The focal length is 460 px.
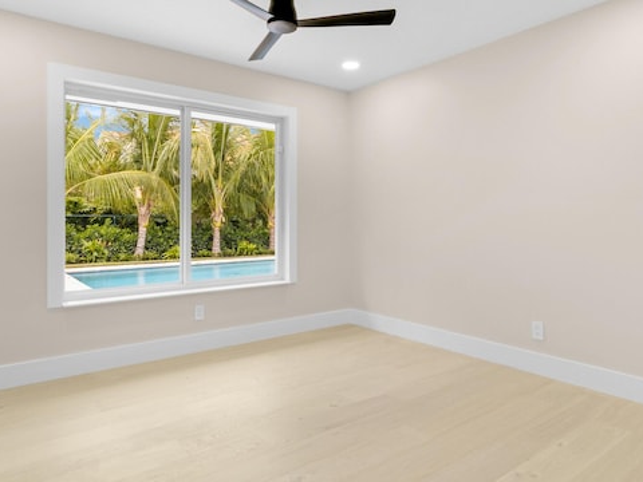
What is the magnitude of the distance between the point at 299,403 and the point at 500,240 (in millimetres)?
1971

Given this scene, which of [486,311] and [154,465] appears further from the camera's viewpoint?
[486,311]

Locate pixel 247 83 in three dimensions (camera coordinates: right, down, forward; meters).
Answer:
(-0.67, -1.41, 4.10)

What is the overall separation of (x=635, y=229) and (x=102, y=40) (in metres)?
3.83

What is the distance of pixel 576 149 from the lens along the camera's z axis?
307 cm

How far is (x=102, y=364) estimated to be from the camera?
3.36 metres

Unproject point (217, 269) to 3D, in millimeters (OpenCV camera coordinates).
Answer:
(-947, 262, 4150)

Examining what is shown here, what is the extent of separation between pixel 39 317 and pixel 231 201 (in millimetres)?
1819

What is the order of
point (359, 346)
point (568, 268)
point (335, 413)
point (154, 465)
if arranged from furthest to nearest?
point (359, 346) → point (568, 268) → point (335, 413) → point (154, 465)

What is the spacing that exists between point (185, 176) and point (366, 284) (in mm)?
2083

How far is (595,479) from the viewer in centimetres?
195

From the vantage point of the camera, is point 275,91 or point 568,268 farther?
point 275,91

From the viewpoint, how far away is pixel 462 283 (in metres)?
3.81

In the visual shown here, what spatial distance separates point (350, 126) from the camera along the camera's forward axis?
483 centimetres

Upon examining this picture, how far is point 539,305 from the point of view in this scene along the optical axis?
3.31 meters

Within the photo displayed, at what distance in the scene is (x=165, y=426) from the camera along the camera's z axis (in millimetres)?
2421

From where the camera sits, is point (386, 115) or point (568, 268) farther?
point (386, 115)

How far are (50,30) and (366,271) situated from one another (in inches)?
131

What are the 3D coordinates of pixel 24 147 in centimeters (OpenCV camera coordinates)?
(-200, -63, 305)

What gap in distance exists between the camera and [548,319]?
3.26 m

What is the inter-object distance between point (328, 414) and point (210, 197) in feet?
7.55

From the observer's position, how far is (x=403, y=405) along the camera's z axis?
2.73m

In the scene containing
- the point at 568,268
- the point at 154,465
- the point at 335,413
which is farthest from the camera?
the point at 568,268
